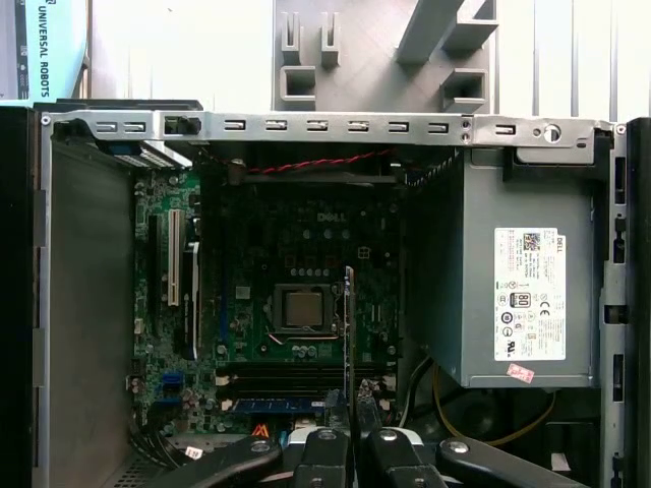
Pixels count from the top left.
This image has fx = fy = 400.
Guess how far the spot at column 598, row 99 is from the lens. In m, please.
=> 0.393 m
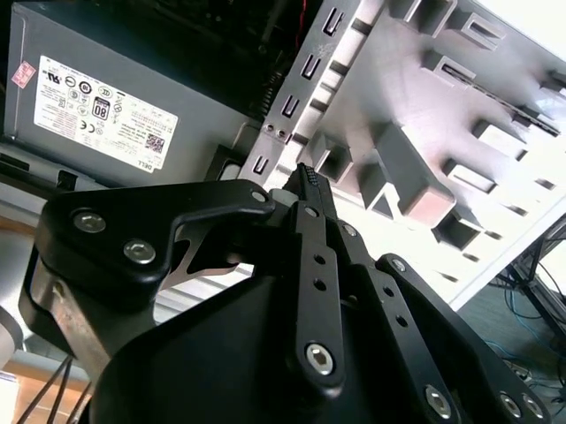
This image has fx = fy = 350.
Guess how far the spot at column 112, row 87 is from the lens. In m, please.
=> 0.193 m
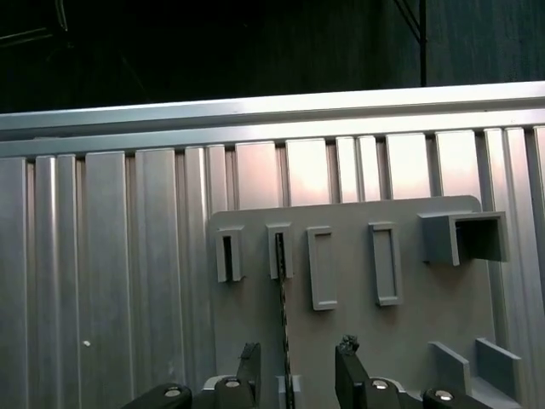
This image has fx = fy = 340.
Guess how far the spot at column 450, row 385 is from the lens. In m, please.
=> 0.227 m
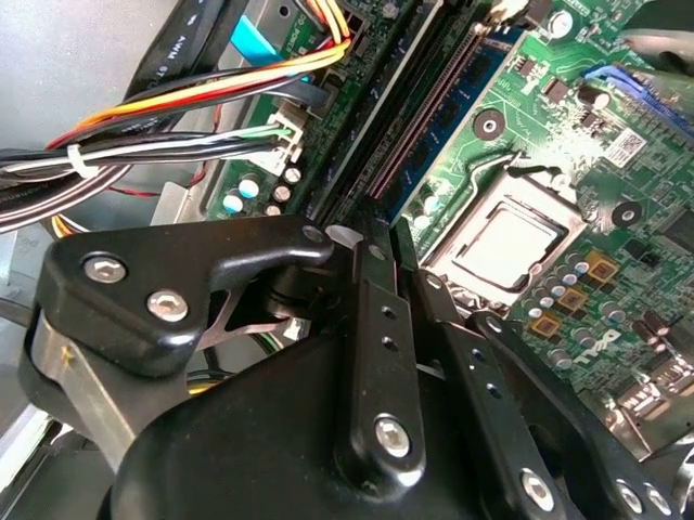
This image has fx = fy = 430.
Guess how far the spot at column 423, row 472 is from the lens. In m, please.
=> 0.070 m
